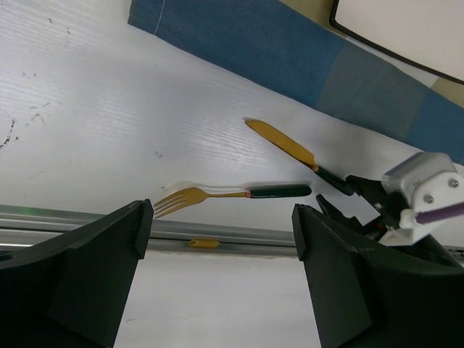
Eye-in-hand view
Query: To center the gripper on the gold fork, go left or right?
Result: left
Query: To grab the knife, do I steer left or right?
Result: right
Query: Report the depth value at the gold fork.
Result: approximately 31.1 cm
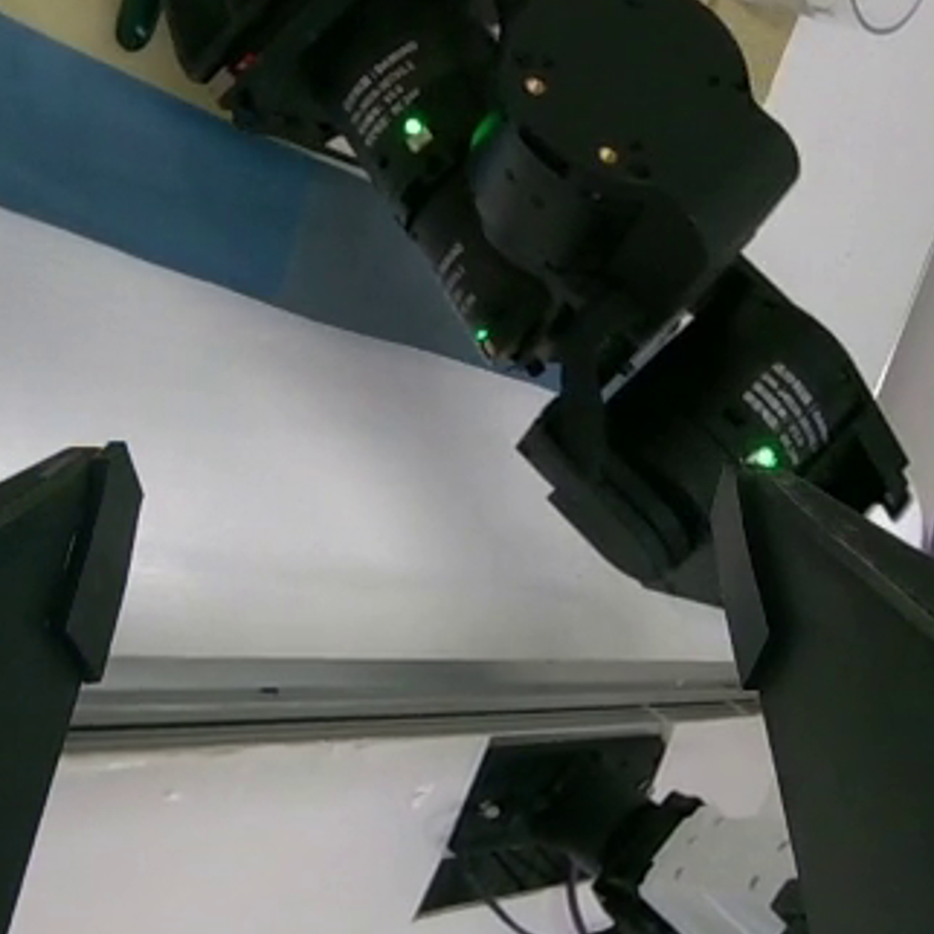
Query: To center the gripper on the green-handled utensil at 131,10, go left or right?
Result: left
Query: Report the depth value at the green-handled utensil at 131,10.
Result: approximately 42.1 cm
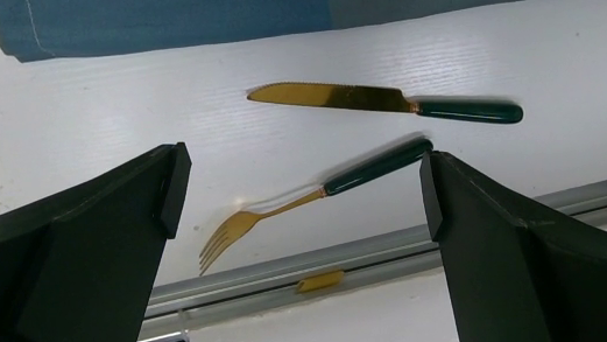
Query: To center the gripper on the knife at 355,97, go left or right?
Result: right
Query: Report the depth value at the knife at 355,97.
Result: approximately 30.8 cm
